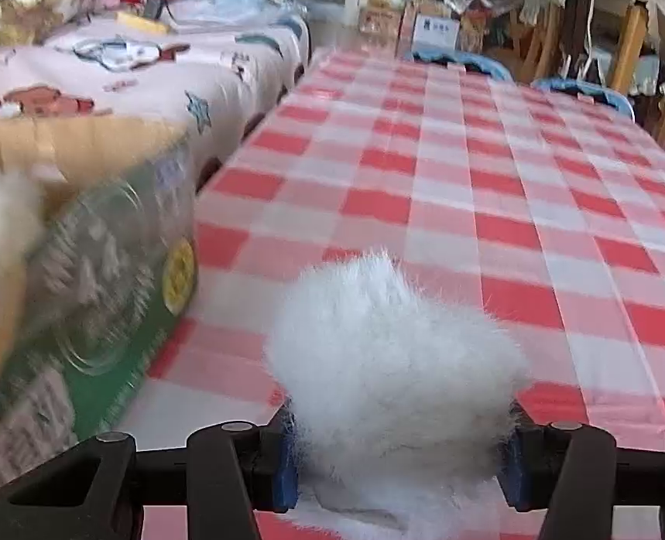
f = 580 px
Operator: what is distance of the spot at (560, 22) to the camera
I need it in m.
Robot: About 2.044 metres.
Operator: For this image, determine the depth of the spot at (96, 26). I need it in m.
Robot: Maybe 1.261 metres.
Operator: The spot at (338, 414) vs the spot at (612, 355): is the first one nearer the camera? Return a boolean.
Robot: true
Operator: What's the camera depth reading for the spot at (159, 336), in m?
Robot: I'd estimate 0.271 metres.
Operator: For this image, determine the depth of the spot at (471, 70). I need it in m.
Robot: It's roughly 1.022 metres from the lens.
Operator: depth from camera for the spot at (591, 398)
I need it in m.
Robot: The camera is 0.283 metres from the spot at (591, 398).
